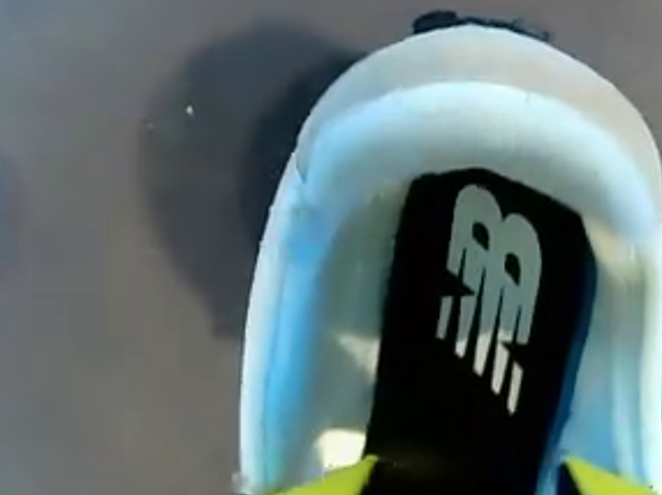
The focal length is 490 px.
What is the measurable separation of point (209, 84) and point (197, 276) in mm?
73

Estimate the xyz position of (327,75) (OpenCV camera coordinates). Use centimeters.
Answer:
(-0.4, -6.1, 17.0)

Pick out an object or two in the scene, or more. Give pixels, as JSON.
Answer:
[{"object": "black insole", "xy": [484, 318]}, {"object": "shoe", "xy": [281, 366]}]

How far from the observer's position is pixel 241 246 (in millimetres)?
183

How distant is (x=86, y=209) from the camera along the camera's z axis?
0.20 meters

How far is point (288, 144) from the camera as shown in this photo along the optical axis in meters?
0.17

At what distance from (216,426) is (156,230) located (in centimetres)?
8.3

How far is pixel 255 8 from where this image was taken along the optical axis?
0.17m

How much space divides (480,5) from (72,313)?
0.696 ft

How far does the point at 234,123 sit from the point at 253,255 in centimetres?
4.9

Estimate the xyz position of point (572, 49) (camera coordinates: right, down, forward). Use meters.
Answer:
(0.082, -0.073, 0.150)

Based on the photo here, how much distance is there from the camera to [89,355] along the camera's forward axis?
0.20 metres

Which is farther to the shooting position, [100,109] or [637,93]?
[100,109]

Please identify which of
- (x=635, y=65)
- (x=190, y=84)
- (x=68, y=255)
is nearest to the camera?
(x=635, y=65)

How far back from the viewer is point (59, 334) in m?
0.21

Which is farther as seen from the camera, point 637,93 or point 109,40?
point 109,40

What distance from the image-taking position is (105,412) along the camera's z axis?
0.21m

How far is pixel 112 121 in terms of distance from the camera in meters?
0.19
